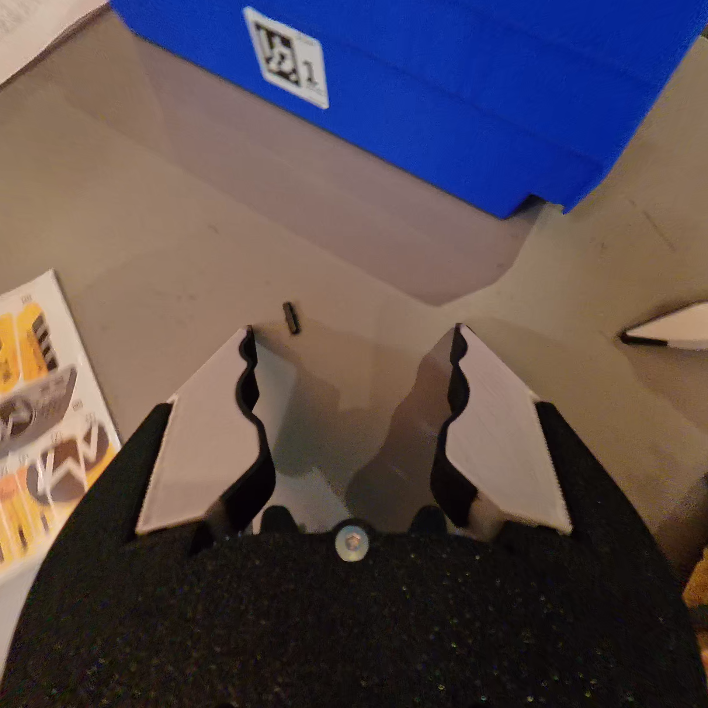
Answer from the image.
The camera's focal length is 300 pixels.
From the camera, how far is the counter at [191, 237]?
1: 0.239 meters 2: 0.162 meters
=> 2
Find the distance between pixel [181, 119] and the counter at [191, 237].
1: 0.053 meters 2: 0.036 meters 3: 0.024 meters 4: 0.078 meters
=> 4
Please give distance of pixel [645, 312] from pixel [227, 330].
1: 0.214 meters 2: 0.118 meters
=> 1
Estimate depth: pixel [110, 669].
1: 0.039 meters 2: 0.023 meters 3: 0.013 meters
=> 1
